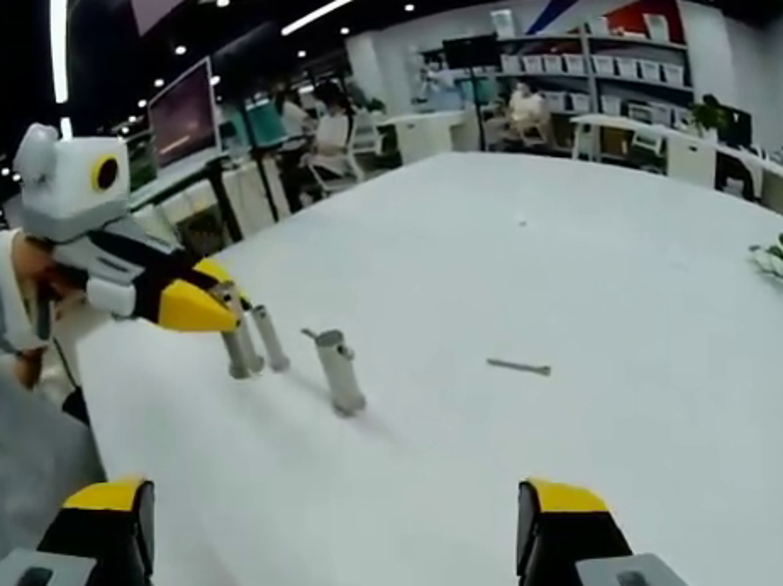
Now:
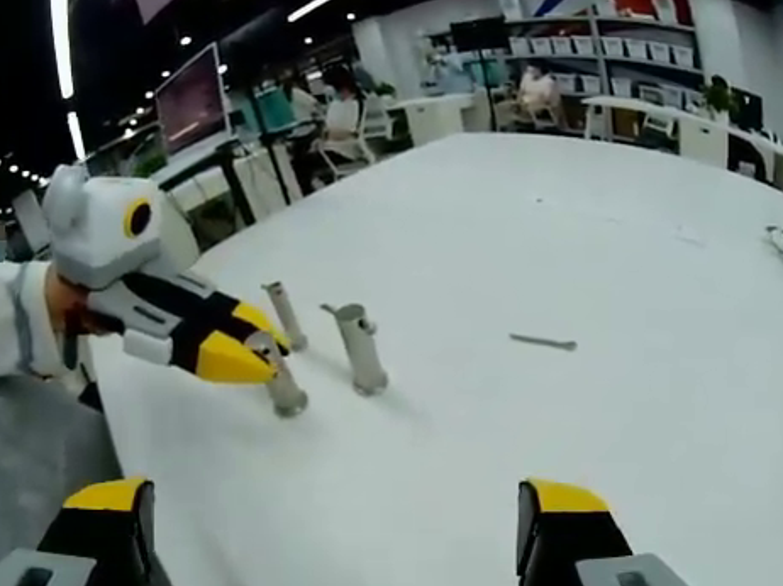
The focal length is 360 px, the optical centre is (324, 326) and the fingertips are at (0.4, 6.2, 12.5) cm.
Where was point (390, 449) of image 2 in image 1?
[368, 469]
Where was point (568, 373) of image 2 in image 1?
[548, 393]
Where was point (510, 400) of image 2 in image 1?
[486, 422]
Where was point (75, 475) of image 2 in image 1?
[63, 484]
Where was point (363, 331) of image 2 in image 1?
[342, 356]
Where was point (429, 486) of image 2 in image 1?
[406, 504]
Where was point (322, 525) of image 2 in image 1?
[304, 539]
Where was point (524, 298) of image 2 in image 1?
[503, 321]
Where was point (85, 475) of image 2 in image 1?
[74, 483]
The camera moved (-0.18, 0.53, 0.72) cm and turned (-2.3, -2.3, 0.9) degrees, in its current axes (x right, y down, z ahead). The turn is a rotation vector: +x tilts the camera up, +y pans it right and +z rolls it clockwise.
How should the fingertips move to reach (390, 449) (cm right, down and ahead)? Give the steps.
Match in image 1: (368, 469)
Lens distortion: small
Corrected for the turn = (368, 469) rotated by (2.3, 2.3, -0.9) degrees = (384, 452)
Shift in x = 384 - 390 = -6 px, too small to triangulate
Estimated depth ~ 20.6 cm
Right of the camera ~ 4.0 cm
Down from the camera ~ 7.4 cm
From the fingertips = (right, down, depth) - fingertips = (4.0, 7.4, 20.6) - (0.4, 6.2, 12.5) = (3.6, 1.2, 8.1) cm
If I closed now, would that point be between the fingertips? no
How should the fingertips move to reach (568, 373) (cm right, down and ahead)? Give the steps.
Match in image 1: (548, 393)
Lens distortion: too large to triangulate
Estimated depth ~ 20.2 cm
Right of the camera ~ 16.6 cm
Down from the camera ~ 3.2 cm
From the fingertips = (right, down, depth) - fingertips = (16.6, 3.2, 20.2) - (0.4, 6.2, 12.5) = (16.2, -3.0, 7.7) cm
If I closed now, would that point be between the fingertips? no
